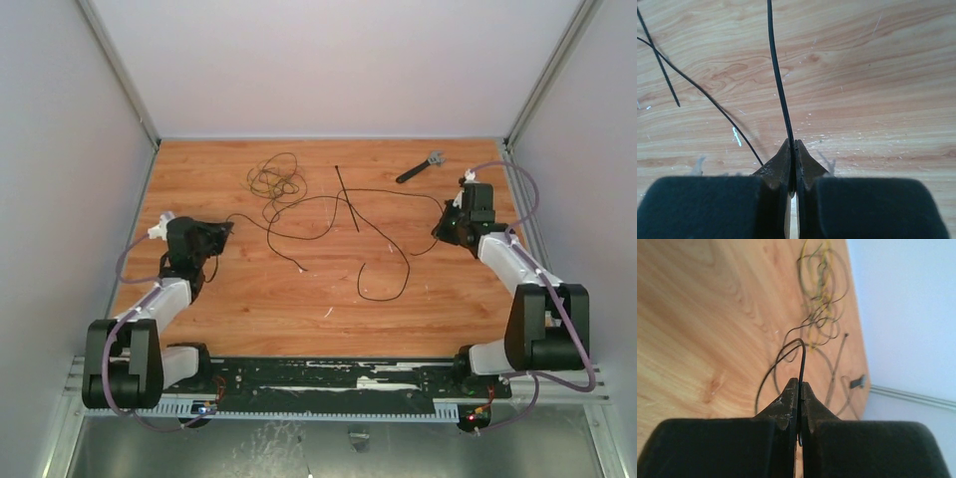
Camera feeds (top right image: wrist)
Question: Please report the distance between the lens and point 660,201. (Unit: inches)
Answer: 1.2in

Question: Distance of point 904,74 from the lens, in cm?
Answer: 18.0cm

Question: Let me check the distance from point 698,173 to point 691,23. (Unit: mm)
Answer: 204mm

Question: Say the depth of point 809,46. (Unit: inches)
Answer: 8.0in

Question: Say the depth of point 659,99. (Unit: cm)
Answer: 28.0cm

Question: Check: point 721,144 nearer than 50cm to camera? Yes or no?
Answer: yes

